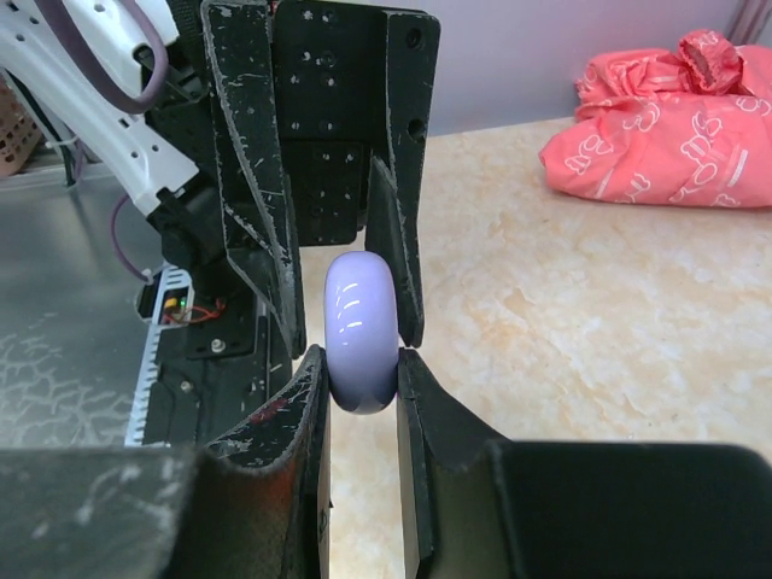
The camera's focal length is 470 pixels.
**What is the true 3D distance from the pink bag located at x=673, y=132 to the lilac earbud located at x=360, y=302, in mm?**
About 563 millimetres, straight-line.

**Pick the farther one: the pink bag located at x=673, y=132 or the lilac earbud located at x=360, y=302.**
The pink bag is the more distant one.

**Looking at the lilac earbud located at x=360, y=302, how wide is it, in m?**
About 0.019 metres, judging by the image.

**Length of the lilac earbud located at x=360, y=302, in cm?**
I make the lilac earbud located at x=360, y=302 about 4.5 centimetres.

